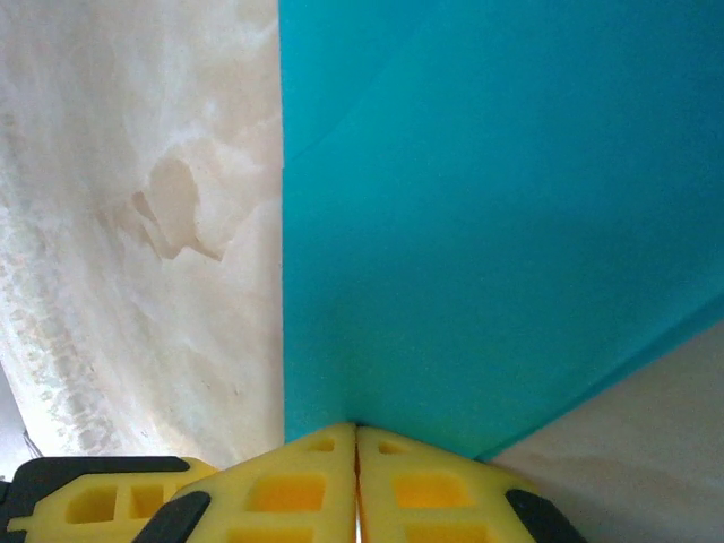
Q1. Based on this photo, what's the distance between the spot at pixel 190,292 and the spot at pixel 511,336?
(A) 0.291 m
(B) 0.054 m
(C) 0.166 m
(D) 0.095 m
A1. D

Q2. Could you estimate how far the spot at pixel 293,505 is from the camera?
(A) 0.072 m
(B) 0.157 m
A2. A

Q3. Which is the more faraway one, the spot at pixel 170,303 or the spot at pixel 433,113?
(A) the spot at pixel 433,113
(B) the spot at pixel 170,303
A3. B

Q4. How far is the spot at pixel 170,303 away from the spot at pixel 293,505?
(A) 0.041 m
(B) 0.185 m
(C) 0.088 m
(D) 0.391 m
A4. C

